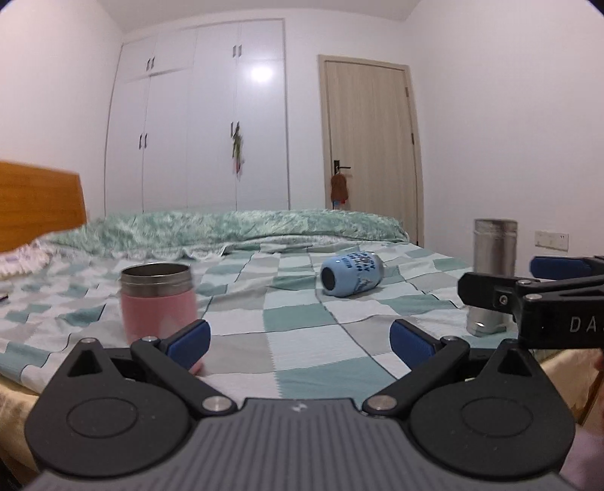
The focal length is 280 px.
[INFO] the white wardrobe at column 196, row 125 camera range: 7 feet
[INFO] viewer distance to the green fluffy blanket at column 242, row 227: 4 feet
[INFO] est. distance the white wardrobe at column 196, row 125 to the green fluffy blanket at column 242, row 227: 5 feet
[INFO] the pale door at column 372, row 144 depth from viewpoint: 7 feet
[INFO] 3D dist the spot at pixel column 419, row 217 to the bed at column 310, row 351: 8 feet
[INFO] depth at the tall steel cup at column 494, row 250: 1 foot
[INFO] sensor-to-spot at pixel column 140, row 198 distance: 7 feet
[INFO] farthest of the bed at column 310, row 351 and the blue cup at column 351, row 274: the blue cup
